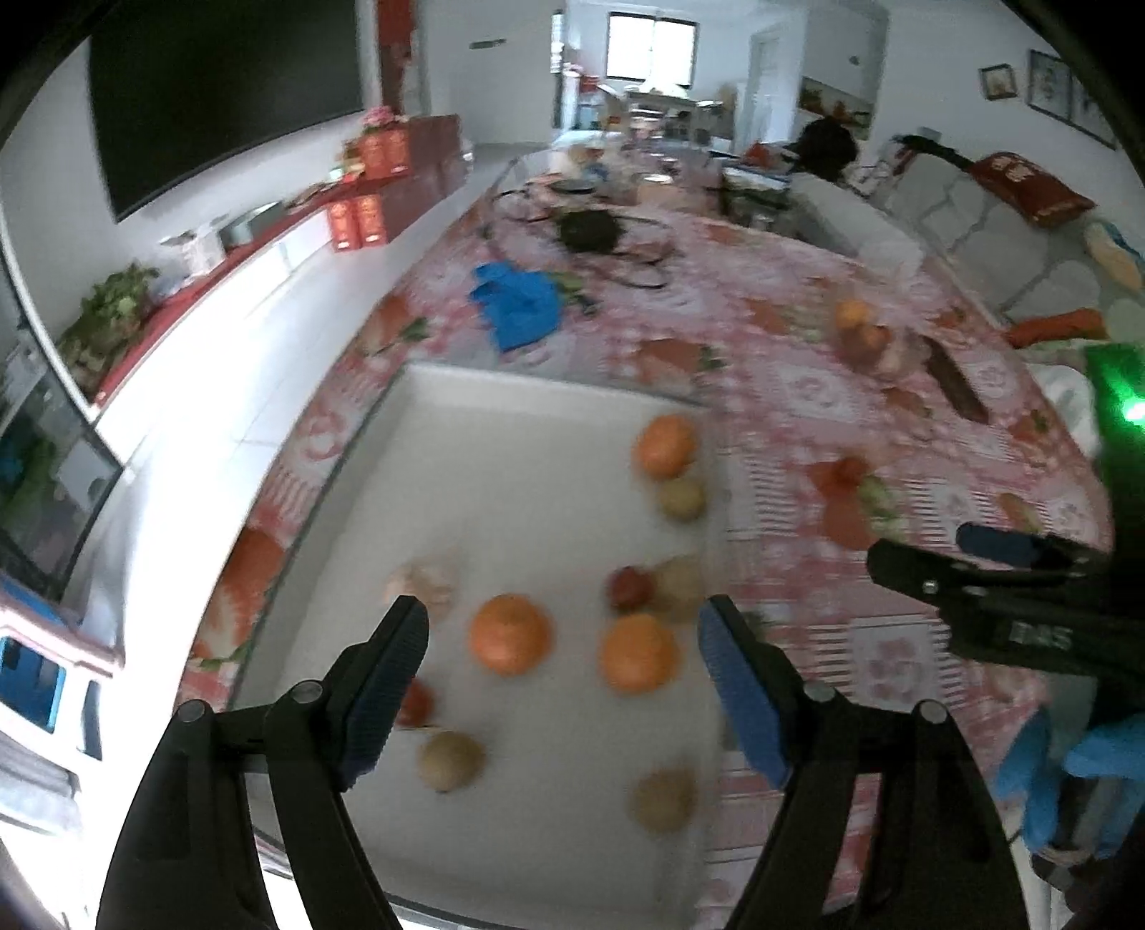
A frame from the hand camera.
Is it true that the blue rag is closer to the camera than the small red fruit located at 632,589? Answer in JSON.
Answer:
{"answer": "no"}
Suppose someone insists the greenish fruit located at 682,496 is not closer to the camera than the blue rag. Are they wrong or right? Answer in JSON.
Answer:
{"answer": "wrong"}
